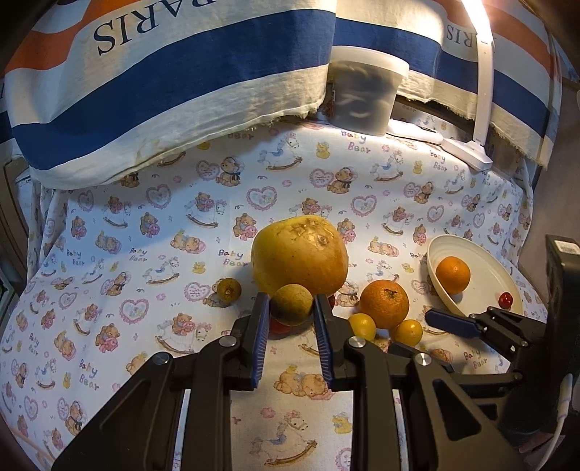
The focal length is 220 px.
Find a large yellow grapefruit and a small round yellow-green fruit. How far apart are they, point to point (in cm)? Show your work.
Large yellow grapefruit: at (303, 250), depth ≈ 16.2 cm
Small round yellow-green fruit: at (290, 303), depth ≈ 11.1 cm
Difference in the image plane ≈ 2.7 cm
Depth difference = 16.2 − 11.1 = 5.1 cm
Total distance = √(difference in the image plane² + depth difference²) = √(2.7² + 5.1²) = 5.8 cm
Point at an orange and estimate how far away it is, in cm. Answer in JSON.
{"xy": [383, 300], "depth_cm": 18.0}
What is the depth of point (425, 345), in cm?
17.6
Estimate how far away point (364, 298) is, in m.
0.192
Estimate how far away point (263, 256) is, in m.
0.173
